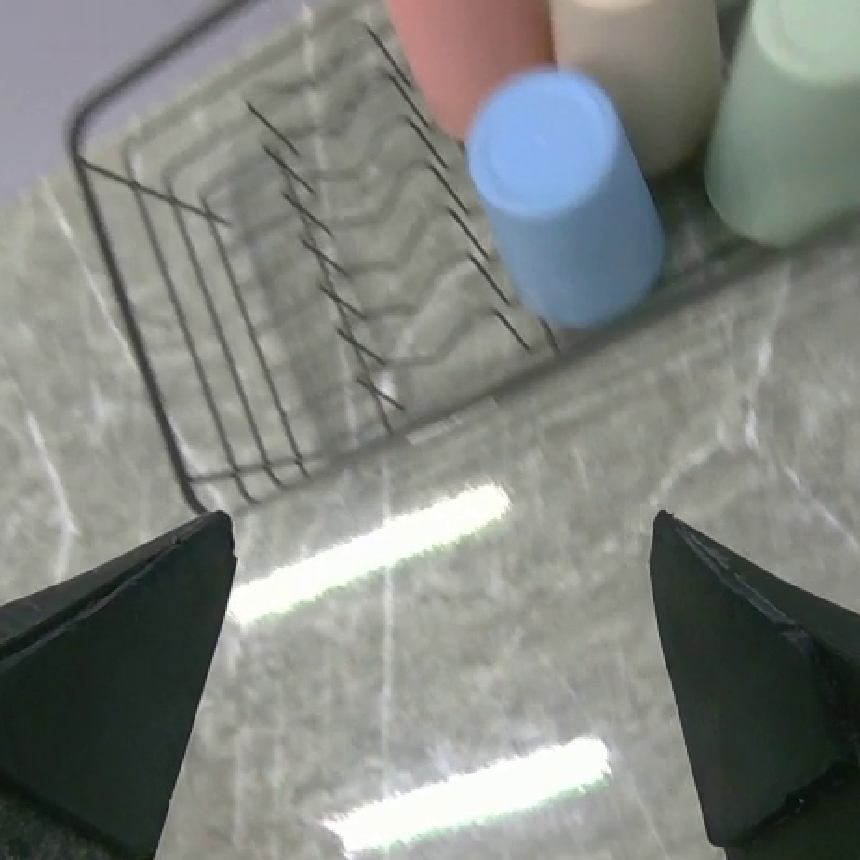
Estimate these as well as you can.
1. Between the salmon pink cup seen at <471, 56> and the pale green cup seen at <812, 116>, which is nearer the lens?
pale green cup
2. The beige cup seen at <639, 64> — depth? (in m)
0.298
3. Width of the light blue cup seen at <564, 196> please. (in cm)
6.5
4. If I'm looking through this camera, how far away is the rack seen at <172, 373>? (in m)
0.510
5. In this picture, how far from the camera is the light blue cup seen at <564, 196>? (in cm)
27.8
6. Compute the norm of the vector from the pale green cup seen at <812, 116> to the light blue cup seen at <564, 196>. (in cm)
9.7
